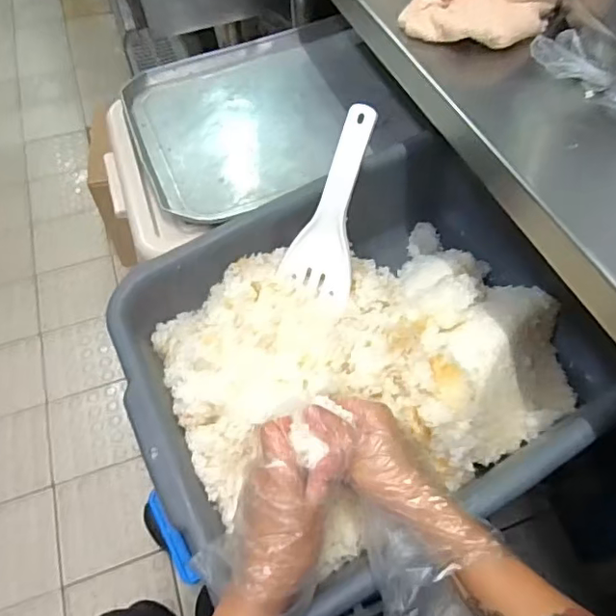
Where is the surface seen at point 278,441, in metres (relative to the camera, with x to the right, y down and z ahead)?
(-0.024, 0.108, 0.442)

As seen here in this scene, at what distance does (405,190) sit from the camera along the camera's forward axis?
685 mm

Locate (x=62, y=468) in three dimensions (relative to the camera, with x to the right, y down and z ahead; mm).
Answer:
(-540, 354, 1219)

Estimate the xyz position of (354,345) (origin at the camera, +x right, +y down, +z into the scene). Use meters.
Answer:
(0.048, 0.039, 0.561)

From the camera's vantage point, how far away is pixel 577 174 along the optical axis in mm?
551

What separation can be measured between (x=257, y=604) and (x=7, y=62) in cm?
242.8

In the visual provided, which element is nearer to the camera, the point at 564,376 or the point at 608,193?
the point at 608,193

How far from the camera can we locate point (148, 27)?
1165 millimetres

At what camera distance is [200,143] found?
80.3cm

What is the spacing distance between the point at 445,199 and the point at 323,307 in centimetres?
24.9

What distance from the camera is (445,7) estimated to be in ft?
1.808

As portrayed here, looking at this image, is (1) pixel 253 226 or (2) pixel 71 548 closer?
(1) pixel 253 226

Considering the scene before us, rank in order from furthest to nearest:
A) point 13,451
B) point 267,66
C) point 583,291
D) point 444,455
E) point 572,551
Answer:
point 13,451
point 572,551
point 267,66
point 444,455
point 583,291

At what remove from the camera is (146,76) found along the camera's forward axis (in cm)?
86.7

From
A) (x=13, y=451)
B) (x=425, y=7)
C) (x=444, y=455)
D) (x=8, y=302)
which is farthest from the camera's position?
(x=8, y=302)

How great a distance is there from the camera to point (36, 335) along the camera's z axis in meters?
1.434

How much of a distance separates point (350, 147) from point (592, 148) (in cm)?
24.0

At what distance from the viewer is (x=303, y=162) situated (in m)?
0.765

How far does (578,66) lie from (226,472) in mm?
485

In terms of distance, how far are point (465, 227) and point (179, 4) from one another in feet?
2.787

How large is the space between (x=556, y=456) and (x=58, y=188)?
1688 mm

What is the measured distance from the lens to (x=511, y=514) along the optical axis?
1.092 meters

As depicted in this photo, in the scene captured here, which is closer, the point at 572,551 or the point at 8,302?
the point at 572,551
